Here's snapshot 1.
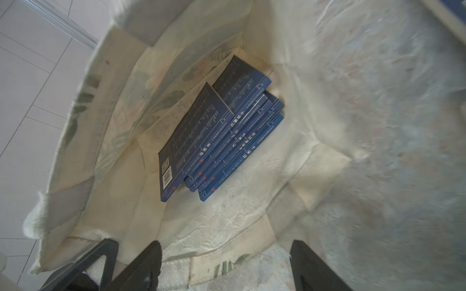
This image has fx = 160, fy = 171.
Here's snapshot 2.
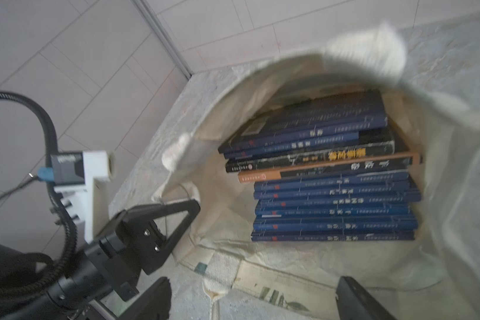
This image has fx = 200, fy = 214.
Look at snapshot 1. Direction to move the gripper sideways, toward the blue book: left.
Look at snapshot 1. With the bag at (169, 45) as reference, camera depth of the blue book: farther.
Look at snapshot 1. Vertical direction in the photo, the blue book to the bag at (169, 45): up.
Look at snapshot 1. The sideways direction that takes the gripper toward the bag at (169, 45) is left.
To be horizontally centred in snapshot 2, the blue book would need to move left.
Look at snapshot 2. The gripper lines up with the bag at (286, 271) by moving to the right.
